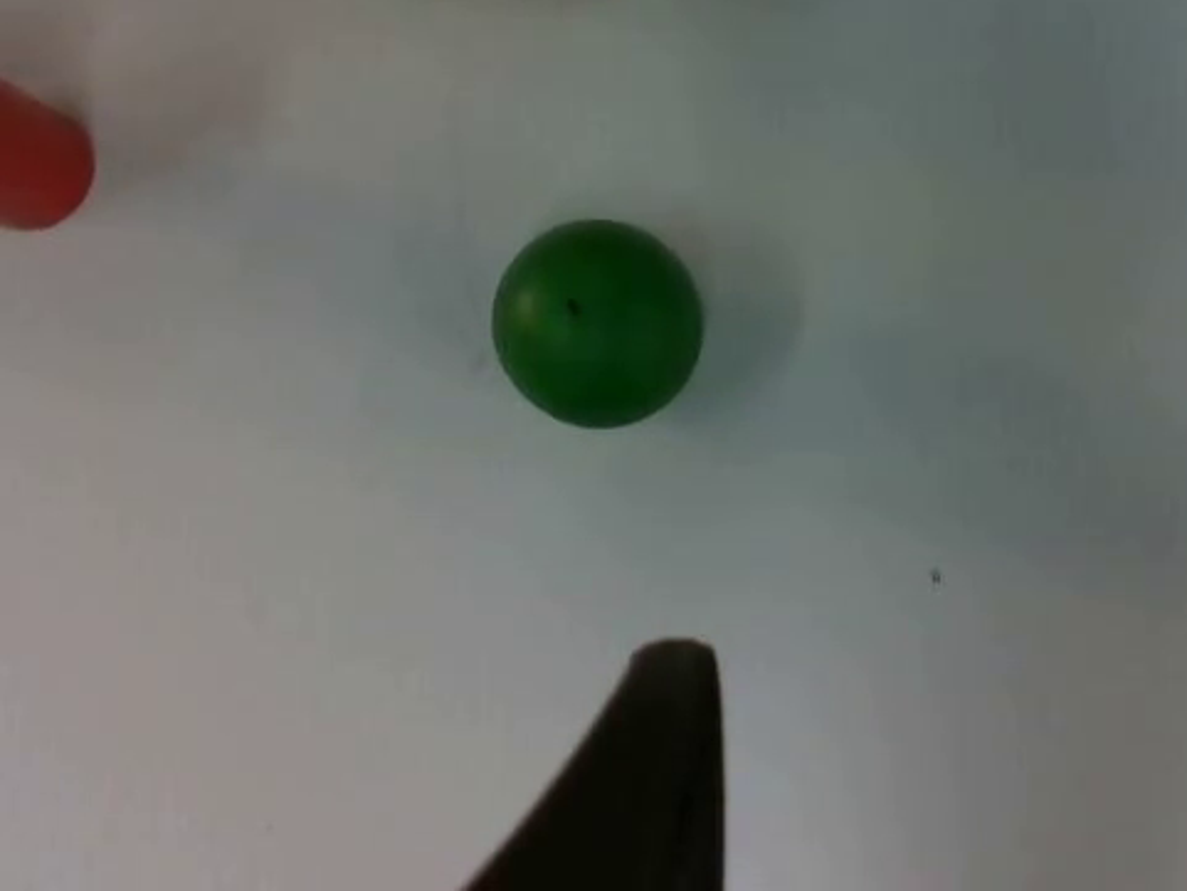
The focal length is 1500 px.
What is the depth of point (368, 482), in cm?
34.1
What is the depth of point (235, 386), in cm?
34.6
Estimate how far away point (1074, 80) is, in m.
0.35
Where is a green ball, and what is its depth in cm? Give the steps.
Position in the image: (598, 322)
Opposite edges: (492, 324), (704, 324)
Apparent span = 704 - 492 = 212 px
Actual span: about 4.5 cm
Distance = focal length * actual span / apparent span = 1500 * 4.5 / 212 = 31.8 cm
